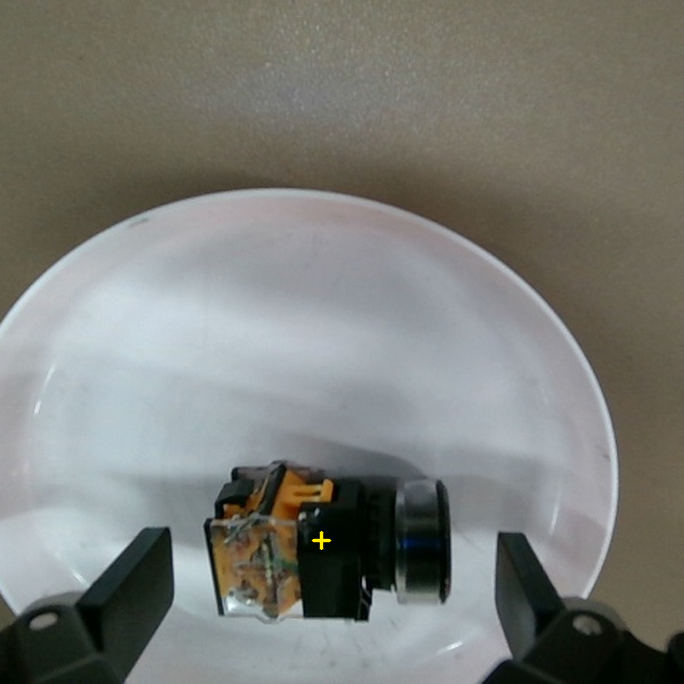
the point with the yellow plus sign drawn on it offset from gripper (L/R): left: 0.4 centimeters
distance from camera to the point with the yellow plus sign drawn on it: 14.5 centimeters
